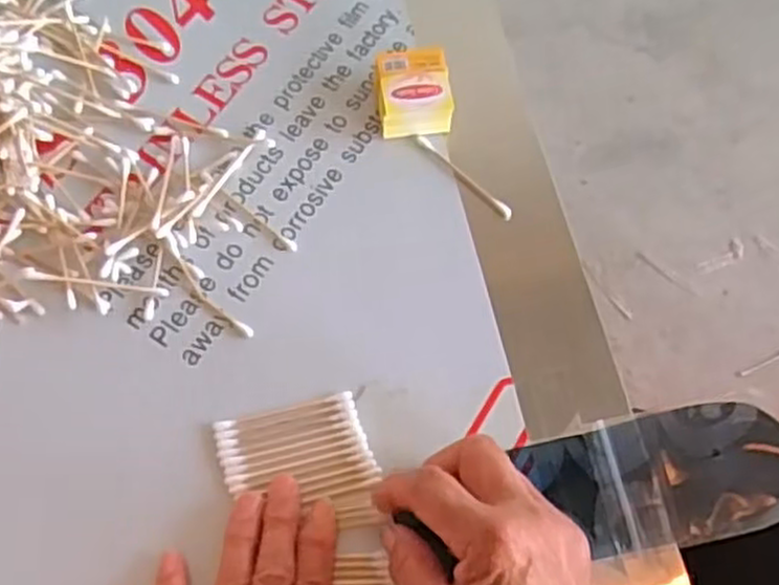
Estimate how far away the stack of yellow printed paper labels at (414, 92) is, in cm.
47.1
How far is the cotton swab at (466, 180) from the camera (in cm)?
46.5
